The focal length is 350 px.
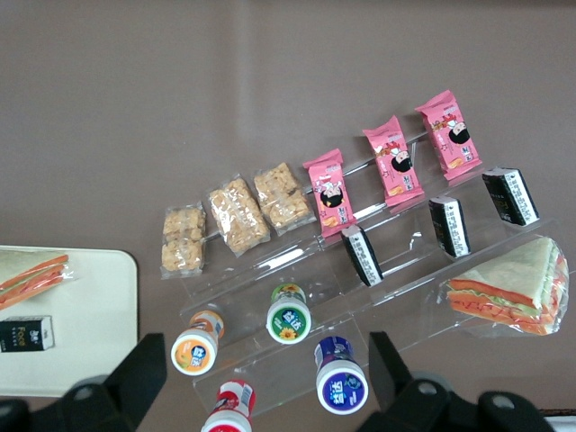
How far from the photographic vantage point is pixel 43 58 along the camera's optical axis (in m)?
0.56

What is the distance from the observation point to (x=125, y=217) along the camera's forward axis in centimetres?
58.3

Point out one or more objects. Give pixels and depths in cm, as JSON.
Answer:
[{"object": "green gum", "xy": [289, 317], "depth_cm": 43.7}, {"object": "sandwich", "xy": [508, 288], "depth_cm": 36.5}, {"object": "cream tray", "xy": [91, 306], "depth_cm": 59.5}]

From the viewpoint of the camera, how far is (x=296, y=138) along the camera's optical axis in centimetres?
57.1

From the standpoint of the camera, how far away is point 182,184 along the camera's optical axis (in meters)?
0.58

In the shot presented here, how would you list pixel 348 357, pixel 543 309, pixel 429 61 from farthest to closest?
1. pixel 429 61
2. pixel 348 357
3. pixel 543 309

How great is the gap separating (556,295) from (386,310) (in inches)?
10.61

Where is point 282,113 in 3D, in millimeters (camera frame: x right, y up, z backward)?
(-16, 168, -567)

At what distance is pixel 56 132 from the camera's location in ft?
1.87

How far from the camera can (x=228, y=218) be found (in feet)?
1.81

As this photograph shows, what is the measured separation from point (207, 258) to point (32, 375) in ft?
1.24

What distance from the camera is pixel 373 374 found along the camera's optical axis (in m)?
0.13

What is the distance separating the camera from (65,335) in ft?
1.97

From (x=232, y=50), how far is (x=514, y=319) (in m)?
0.54

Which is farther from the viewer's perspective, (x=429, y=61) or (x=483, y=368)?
(x=483, y=368)

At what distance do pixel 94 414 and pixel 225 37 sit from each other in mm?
582

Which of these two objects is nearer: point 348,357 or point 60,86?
point 348,357

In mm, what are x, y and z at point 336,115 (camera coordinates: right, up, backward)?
(72, 165, -567)
